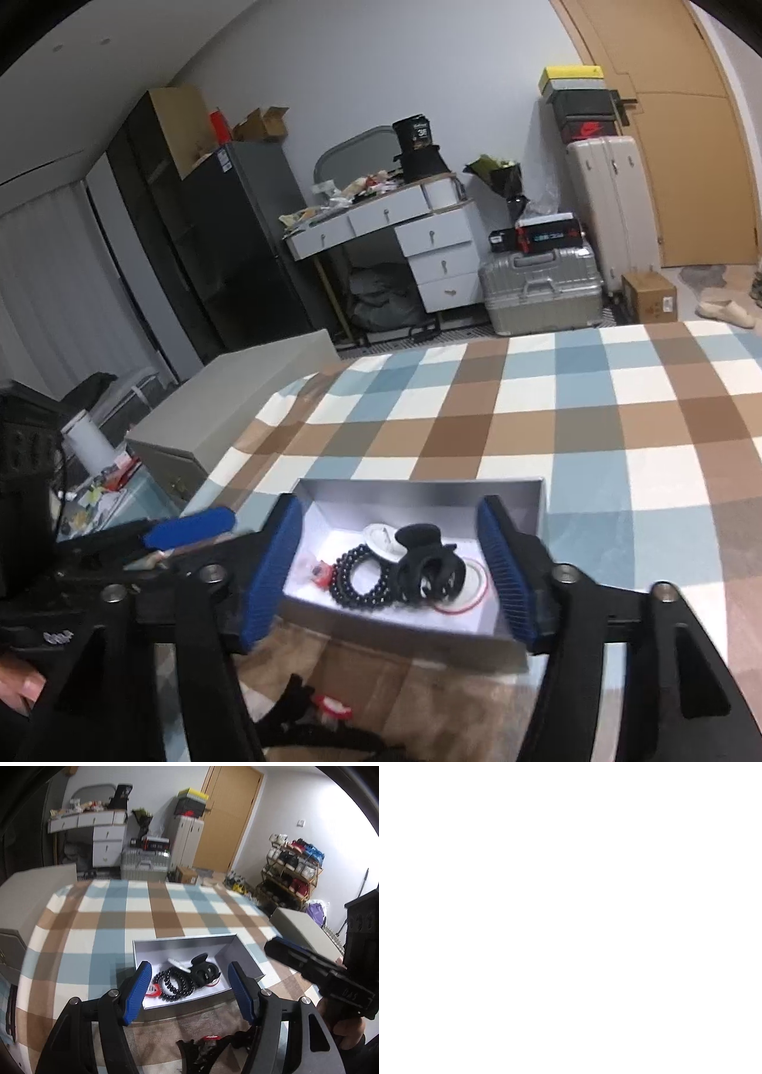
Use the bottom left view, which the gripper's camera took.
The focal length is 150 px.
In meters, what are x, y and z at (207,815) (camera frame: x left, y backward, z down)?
(-0.263, -1.626, -1.605)

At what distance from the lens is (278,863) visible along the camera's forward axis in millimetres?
1244

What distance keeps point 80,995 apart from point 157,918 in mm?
237

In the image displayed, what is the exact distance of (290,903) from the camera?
4.183ft

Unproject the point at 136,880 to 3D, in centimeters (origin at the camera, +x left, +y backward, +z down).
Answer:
(51.8, -130.3, -46.9)

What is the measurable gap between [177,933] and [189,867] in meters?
1.49

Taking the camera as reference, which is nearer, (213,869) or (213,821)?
(213,821)

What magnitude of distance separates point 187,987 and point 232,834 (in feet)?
7.96

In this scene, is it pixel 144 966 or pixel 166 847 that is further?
pixel 166 847

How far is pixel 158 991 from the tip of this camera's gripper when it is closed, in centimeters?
9.4

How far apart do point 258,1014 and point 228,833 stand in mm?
2460

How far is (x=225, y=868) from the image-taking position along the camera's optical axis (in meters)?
2.35

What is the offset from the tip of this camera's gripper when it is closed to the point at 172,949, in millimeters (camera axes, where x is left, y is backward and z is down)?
(27, -94, -1)

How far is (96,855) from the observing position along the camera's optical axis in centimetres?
117.9

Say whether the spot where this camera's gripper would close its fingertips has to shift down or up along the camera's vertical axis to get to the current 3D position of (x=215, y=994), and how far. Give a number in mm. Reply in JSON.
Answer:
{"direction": "down", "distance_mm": 45}

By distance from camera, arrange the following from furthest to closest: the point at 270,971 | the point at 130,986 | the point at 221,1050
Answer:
the point at 270,971 → the point at 221,1050 → the point at 130,986

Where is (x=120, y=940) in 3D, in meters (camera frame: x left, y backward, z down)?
(0.133, -0.258, 0.024)

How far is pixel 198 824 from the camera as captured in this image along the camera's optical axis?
127.0 cm

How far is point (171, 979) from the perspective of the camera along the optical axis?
0.724 ft

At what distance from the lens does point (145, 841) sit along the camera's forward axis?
1.11 m

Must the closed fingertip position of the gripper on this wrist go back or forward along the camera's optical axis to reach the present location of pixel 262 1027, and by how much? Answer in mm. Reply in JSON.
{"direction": "back", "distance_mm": 82}

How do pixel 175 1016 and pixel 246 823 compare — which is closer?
pixel 175 1016

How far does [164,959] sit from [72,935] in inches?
7.82

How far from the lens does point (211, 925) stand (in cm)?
36.9

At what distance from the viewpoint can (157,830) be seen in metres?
1.34

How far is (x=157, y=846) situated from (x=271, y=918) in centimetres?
114.9

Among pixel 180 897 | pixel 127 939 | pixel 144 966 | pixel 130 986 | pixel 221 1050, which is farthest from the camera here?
pixel 180 897
